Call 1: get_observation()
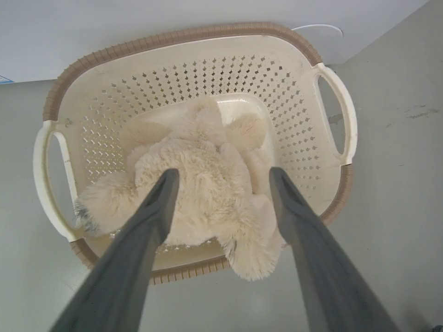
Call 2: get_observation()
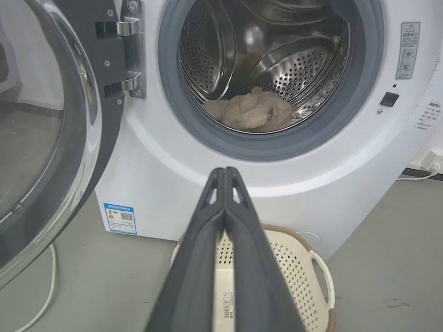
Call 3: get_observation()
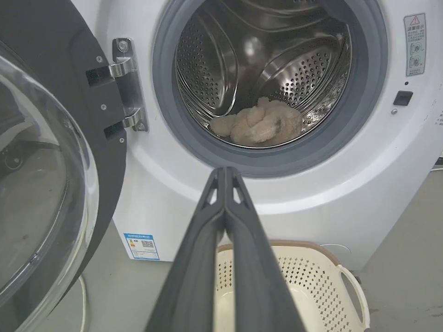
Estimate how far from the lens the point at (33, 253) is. 10.7 inches
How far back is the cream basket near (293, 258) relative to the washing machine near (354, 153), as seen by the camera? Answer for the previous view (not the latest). 4.6 inches
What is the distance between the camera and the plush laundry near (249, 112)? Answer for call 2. 20.9 inches
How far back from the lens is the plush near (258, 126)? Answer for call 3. 20.3 inches
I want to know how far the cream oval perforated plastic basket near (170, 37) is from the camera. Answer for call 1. 9.1 inches
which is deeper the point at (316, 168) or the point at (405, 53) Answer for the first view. the point at (405, 53)
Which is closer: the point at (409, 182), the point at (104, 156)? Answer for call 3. the point at (104, 156)
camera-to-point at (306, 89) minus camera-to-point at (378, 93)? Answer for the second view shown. 13.9 inches
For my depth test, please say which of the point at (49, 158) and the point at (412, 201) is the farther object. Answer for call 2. the point at (412, 201)
